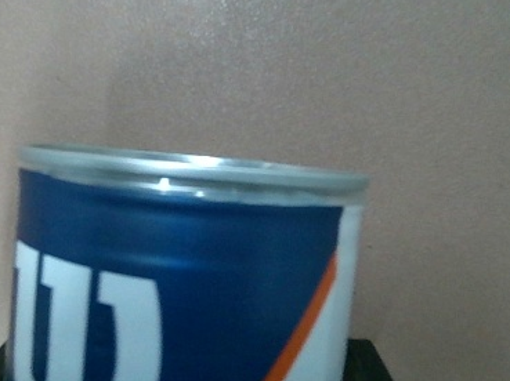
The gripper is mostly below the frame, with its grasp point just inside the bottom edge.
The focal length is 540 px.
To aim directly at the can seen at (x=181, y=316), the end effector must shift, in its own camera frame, up.
